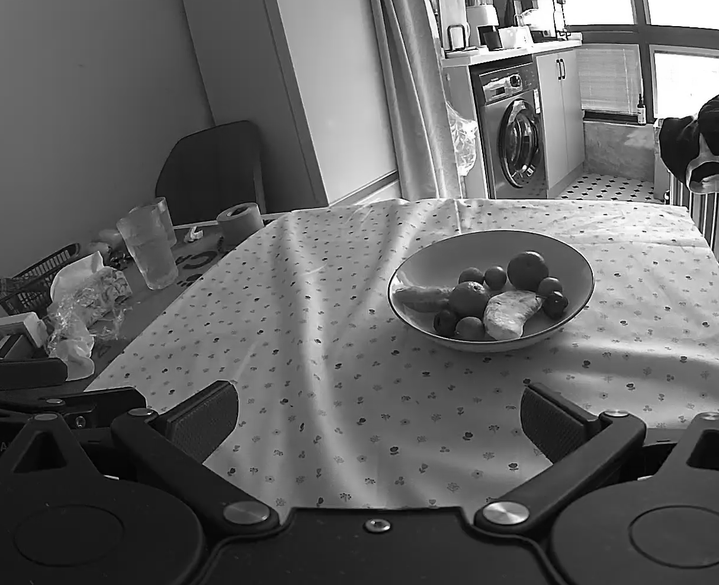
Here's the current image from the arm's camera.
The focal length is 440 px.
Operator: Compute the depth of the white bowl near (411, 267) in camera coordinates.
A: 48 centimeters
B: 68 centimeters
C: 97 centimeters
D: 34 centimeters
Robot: A
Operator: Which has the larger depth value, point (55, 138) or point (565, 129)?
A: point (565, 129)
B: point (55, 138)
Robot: A
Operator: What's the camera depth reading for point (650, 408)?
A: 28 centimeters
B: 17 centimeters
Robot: A
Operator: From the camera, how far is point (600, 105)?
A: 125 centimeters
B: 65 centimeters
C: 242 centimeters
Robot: C
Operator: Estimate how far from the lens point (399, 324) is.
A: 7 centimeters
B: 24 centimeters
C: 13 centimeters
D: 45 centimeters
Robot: D
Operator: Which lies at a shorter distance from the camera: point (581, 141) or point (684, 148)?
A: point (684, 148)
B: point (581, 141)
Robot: A
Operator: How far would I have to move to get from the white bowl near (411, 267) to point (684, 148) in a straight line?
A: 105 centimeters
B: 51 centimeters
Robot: A
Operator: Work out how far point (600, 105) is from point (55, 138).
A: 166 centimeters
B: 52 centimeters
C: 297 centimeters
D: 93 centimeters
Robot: C
